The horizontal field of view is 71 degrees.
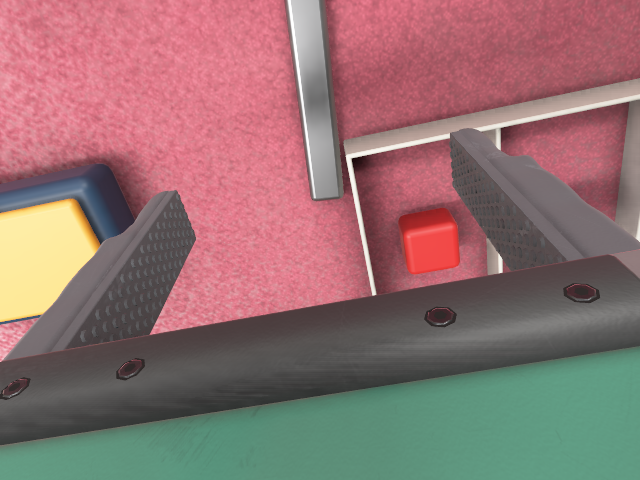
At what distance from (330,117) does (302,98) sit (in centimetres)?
2.0

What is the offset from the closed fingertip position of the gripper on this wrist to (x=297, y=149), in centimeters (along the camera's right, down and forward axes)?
(-1.2, -3.6, 9.7)

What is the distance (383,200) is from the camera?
29.9cm

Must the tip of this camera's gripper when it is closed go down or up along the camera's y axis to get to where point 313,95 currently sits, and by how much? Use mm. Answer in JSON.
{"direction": "up", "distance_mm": 62}

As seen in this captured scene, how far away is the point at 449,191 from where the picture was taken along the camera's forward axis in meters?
0.296

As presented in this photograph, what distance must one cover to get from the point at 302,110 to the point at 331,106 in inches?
0.67

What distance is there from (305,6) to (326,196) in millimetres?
109

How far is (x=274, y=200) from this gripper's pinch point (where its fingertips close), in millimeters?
118

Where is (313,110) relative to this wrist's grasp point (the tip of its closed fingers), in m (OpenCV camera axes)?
(-0.002, -0.054, 0.078)

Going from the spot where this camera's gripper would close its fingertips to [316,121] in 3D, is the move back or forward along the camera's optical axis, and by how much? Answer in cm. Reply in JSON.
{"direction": "forward", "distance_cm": 8.1}

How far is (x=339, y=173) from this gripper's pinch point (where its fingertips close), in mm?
101

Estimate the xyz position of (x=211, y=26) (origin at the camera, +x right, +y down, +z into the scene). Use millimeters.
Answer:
(-60, -118, 247)

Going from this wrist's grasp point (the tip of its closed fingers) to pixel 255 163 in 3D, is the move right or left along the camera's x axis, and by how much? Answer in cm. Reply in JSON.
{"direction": "left", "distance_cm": 3.9}

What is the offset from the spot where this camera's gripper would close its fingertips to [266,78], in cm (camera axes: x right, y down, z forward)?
(-2.9, -7.3, 7.6)

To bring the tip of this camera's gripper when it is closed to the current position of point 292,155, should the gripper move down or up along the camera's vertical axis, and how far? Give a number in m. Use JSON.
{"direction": "up", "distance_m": 0.032}

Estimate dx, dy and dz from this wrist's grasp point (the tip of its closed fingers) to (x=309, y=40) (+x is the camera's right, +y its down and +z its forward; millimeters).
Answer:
(-4, -87, 59)

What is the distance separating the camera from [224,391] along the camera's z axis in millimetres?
65

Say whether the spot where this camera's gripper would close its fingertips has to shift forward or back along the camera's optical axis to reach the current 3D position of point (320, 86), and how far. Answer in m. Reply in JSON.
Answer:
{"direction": "forward", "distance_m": 0.071}

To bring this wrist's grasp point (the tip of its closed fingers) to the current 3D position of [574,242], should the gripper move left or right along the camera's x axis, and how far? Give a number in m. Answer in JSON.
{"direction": "right", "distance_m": 0.055}

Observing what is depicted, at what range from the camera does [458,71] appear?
260 mm
